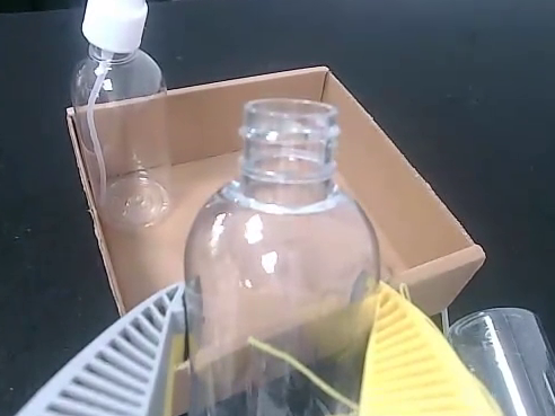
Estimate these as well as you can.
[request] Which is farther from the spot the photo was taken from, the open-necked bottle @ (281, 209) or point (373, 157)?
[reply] Between the open-necked bottle @ (281, 209) and point (373, 157), the object deeper in the scene is point (373, 157).
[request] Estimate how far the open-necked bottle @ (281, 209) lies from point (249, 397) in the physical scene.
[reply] Measured in 3D, the distance from point (249, 397) to the open-necked bottle @ (281, 209) is 41 millimetres.
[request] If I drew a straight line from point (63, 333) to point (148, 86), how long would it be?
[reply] The estimated distance from point (148, 86) to point (63, 333) is 123 millimetres.
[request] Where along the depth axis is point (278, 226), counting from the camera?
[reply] Seen from the camera, point (278, 226) lies at a depth of 103 millimetres.
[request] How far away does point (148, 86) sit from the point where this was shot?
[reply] From the viewpoint of this photo, point (148, 86) is 213 millimetres away.
